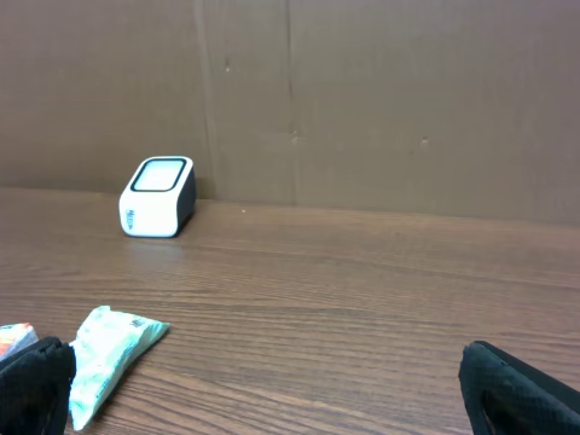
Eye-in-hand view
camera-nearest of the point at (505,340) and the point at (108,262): The point at (505,340)
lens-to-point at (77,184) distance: 79.0 centimetres
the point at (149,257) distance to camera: 51.7 centimetres
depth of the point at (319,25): 54.2 centimetres
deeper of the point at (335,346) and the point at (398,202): The point at (398,202)
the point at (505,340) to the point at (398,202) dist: 29.2 centimetres
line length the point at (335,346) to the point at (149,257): 28.5 centimetres
